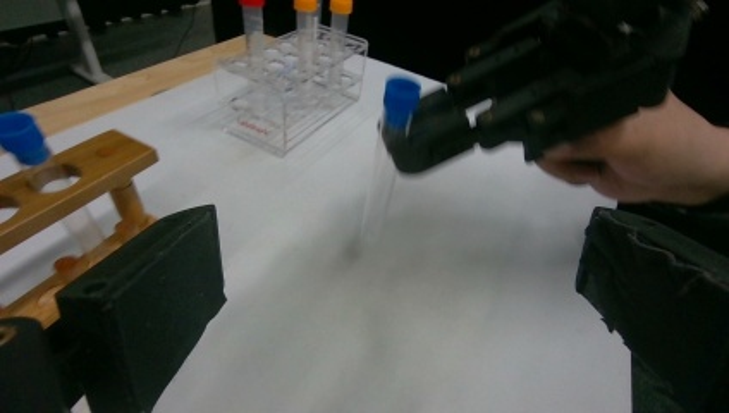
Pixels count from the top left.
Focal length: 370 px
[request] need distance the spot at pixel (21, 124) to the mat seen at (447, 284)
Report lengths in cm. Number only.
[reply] 25.7
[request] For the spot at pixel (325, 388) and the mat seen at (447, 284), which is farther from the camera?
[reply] mat seen at (447, 284)
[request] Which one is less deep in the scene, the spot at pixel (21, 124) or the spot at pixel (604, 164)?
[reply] spot at pixel (21, 124)
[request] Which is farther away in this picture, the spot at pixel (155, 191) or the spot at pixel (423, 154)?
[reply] spot at pixel (155, 191)
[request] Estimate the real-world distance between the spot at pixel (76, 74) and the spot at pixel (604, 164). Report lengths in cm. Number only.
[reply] 199.9
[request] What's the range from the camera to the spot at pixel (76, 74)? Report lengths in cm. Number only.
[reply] 157.4
